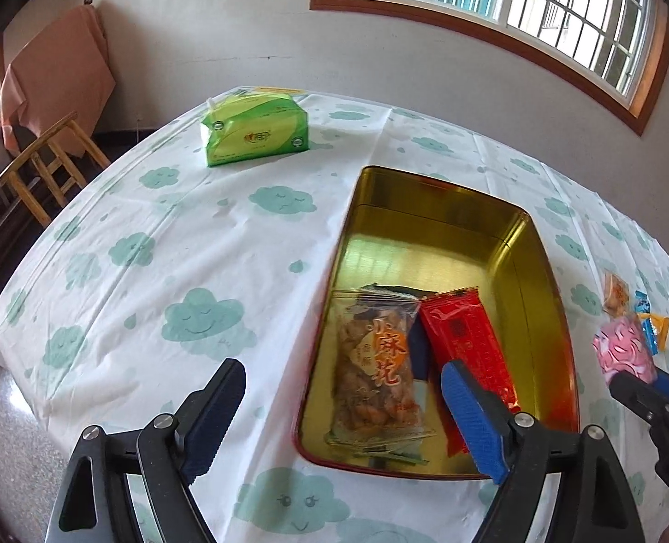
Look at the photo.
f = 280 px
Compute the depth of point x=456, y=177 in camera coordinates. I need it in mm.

The depth is 348 millimetres.

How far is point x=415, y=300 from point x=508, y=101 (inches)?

45.9 inches or so.

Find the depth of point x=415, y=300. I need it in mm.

185 millimetres, roughly.

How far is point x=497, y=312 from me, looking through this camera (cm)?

21.9 centimetres, roughly.

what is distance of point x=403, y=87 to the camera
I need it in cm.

The depth is 97.2 centimetres.

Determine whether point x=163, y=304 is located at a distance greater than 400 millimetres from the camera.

no

